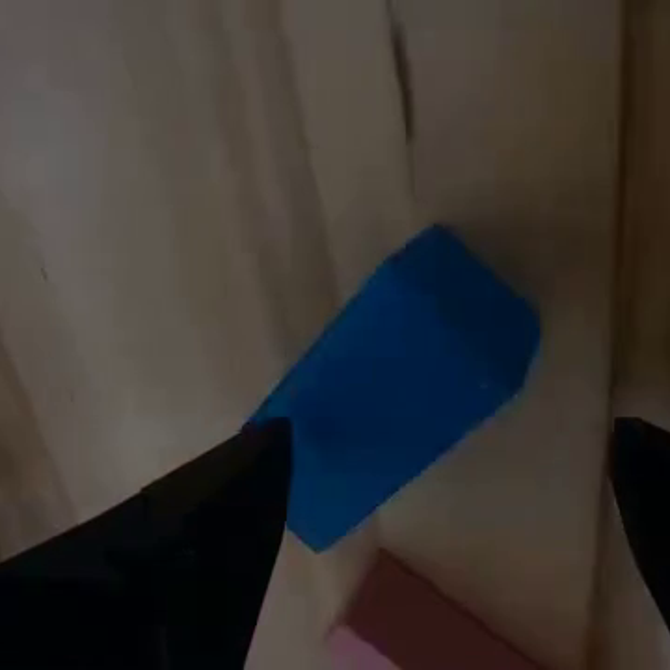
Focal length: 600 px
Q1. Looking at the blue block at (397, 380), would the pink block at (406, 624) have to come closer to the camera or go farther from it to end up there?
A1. closer

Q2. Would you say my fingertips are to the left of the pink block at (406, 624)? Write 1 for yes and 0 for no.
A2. 0

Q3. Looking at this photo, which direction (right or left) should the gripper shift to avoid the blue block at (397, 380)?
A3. right

